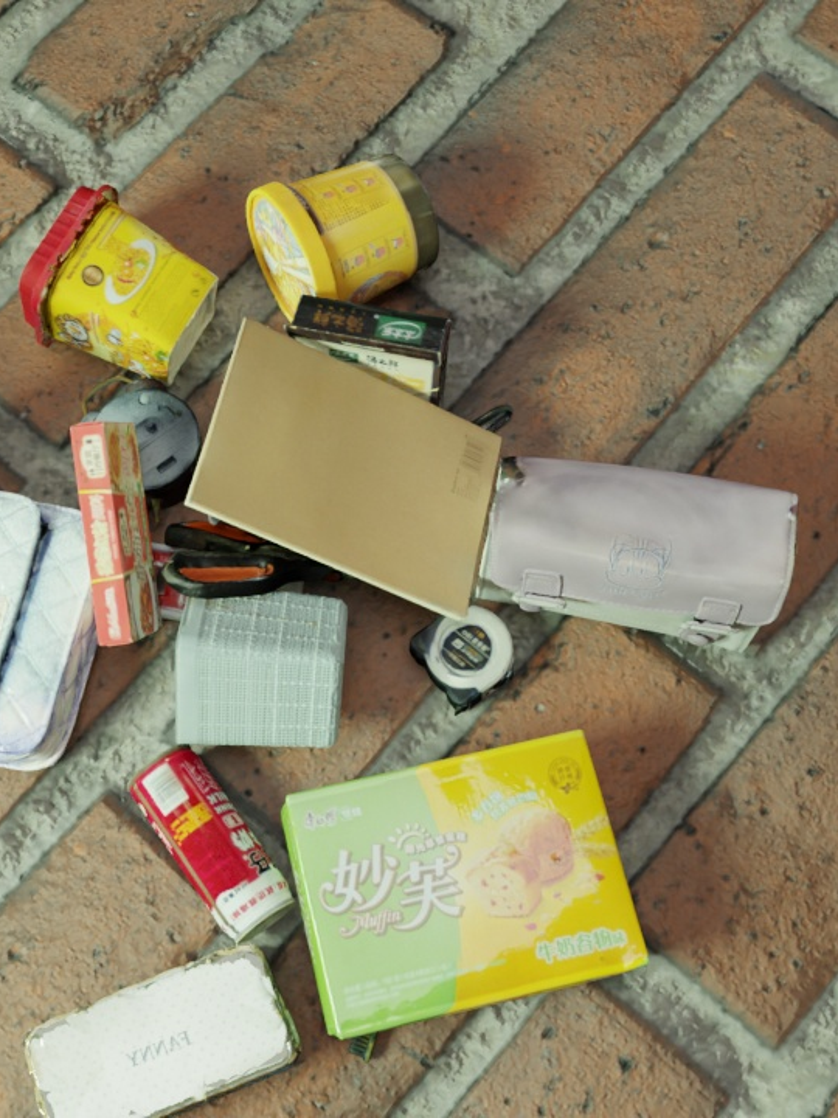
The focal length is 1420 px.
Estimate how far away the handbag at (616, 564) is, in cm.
97.7
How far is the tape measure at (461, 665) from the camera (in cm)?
101.7
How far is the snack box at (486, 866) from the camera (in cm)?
93.6
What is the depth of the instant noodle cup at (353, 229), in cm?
109.3
